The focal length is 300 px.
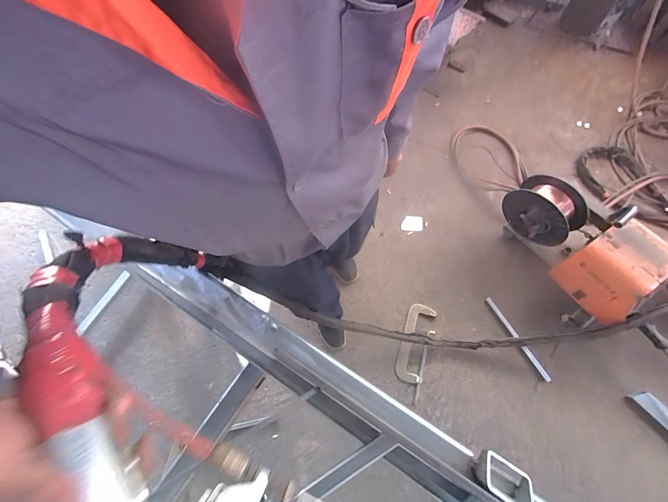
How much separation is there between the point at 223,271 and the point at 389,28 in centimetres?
51.1

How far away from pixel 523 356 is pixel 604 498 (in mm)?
556

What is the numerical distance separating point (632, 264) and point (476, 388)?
719 mm

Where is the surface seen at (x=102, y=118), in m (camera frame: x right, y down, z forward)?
(-0.143, -0.082, 0.186)

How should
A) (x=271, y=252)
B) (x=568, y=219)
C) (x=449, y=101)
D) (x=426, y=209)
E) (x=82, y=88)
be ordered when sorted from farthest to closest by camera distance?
1. (x=449, y=101)
2. (x=426, y=209)
3. (x=568, y=219)
4. (x=271, y=252)
5. (x=82, y=88)

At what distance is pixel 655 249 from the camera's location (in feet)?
3.43

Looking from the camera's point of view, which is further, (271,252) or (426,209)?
(426,209)

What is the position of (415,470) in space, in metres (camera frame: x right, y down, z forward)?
(0.116, 0.313, 0.426)

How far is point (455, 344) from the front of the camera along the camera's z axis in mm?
1238

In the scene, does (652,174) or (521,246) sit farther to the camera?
(652,174)

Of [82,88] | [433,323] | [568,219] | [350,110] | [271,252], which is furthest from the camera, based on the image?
[433,323]

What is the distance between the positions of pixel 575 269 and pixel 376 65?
4.439 feet

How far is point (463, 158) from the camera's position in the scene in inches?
65.82

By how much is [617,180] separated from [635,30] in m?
1.01

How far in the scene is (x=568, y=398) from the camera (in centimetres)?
122.4

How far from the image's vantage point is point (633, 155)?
160.1 centimetres

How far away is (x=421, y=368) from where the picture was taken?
4.095 ft

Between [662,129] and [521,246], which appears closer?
[521,246]

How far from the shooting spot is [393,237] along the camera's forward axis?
1475mm

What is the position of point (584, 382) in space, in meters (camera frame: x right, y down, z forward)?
(1.023, 0.539, 1.224)

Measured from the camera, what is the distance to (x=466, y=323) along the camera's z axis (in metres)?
1.32

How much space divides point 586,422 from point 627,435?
15.1 centimetres

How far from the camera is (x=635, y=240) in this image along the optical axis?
1.06 m
